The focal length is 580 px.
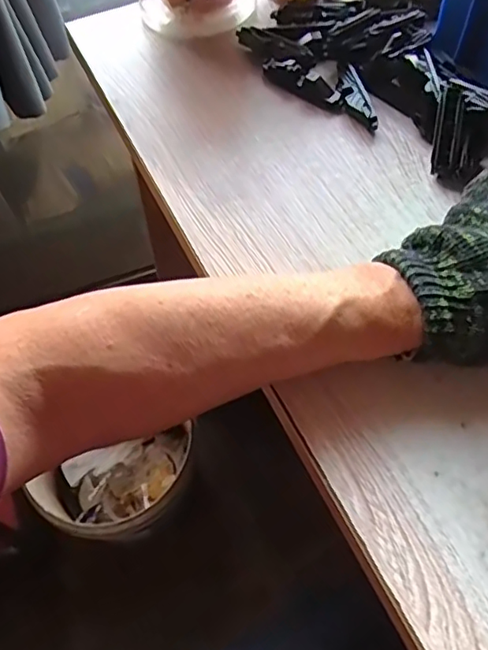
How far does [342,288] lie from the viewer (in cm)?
34.2

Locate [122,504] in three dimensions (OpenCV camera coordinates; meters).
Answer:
(-0.203, 0.298, 1.002)

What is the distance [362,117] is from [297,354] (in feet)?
0.828

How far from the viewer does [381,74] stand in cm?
48.7

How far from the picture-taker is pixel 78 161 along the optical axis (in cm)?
130.0

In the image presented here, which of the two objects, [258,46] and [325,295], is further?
[258,46]

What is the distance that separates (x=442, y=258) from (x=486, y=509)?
14.5 centimetres

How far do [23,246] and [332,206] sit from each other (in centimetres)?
106.5

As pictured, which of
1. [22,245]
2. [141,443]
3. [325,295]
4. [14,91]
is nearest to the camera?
[325,295]

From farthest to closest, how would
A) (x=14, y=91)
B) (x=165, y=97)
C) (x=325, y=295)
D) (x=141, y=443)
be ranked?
(x=141, y=443) > (x=14, y=91) > (x=165, y=97) > (x=325, y=295)

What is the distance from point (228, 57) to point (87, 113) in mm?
789

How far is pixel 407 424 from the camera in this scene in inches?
14.05

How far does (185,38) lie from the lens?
542mm

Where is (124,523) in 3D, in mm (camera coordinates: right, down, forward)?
(-163, 269, 821)

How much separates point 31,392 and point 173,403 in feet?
0.254

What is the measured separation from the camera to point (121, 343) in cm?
29.9

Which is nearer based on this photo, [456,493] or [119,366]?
[119,366]

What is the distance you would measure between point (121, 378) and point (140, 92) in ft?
1.063

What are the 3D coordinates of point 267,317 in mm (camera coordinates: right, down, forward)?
(13, -5, 327)

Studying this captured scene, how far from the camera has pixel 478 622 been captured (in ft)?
1.013

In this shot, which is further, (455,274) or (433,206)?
(433,206)

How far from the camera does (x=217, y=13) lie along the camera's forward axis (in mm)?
533

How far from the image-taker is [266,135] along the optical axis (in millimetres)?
485
